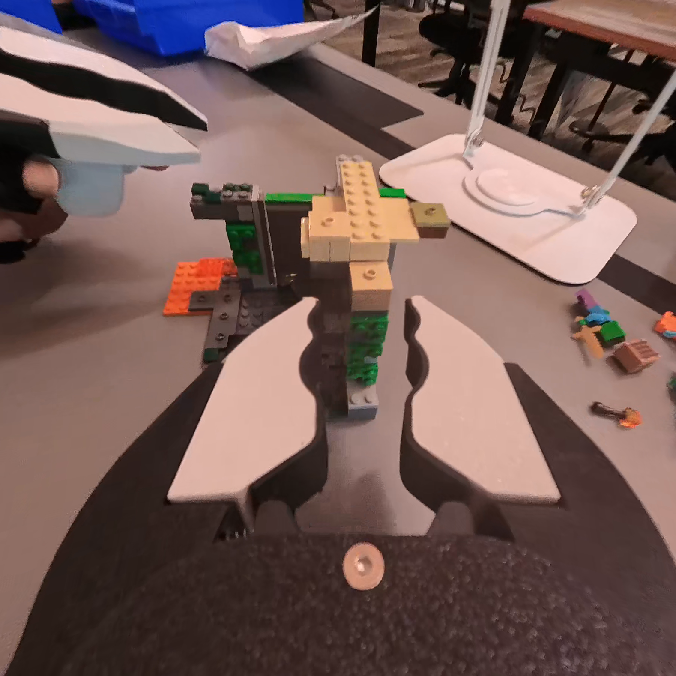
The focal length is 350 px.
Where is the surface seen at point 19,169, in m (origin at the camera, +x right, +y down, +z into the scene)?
(-0.136, -0.073, 0.157)

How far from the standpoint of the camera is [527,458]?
2.64 inches

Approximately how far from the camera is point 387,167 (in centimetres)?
35.0

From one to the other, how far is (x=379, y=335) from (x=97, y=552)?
116 millimetres

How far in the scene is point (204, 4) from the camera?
18.73 inches

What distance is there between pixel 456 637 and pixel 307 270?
196 millimetres

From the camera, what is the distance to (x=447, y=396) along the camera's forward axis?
82 mm

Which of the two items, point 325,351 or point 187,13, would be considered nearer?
point 325,351

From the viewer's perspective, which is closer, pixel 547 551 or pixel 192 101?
pixel 547 551

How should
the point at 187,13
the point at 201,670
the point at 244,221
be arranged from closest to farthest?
1. the point at 201,670
2. the point at 244,221
3. the point at 187,13

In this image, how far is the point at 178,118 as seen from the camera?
18.8 cm

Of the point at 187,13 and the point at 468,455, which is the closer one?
the point at 468,455

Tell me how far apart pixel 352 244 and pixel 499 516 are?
0.340 feet

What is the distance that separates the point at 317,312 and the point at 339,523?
4.14 inches

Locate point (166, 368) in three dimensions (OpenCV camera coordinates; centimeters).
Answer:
(-9.8, 1.7, 21.2)

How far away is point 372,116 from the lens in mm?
433

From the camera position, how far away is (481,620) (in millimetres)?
45

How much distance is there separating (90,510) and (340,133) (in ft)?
1.429

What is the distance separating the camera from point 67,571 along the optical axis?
0.057 meters

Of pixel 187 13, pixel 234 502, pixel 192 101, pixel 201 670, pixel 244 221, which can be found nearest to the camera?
pixel 201 670

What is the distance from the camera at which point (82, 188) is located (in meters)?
0.175

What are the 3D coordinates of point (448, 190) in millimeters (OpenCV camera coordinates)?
(112, -147, 328)

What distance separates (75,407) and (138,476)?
16.2 centimetres
